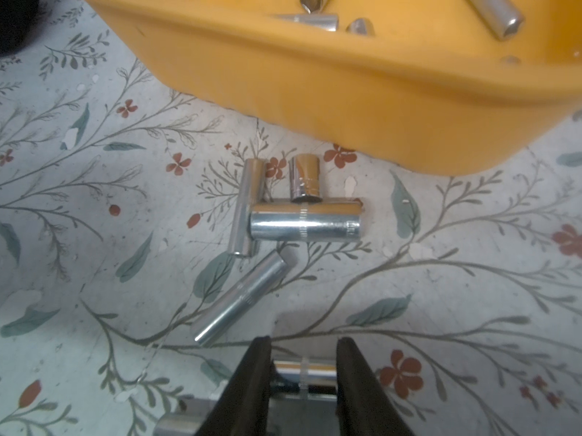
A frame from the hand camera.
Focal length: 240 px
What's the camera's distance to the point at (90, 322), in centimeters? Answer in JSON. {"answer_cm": 12.6}
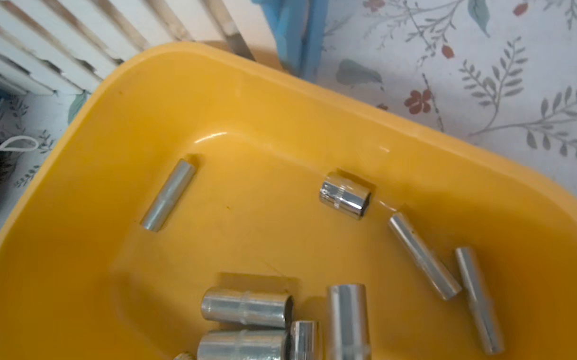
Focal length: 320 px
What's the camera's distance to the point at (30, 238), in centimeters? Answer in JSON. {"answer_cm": 17.3}
